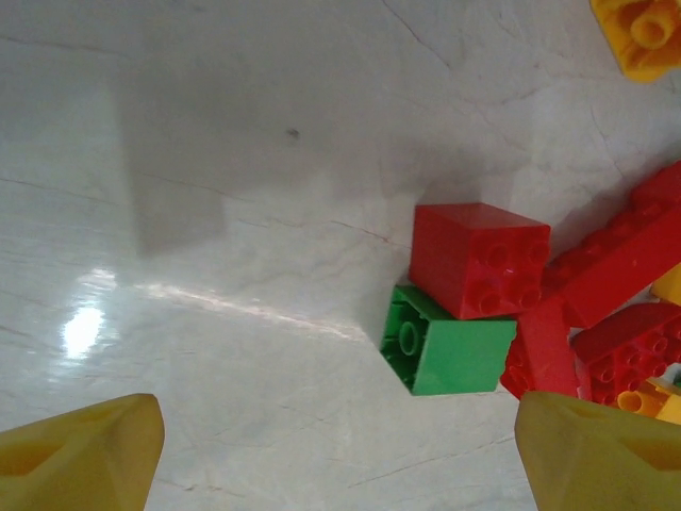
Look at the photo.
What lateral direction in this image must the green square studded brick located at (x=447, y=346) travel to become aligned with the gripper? left
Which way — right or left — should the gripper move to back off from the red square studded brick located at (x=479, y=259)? left
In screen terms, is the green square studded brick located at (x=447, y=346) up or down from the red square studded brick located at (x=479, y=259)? down
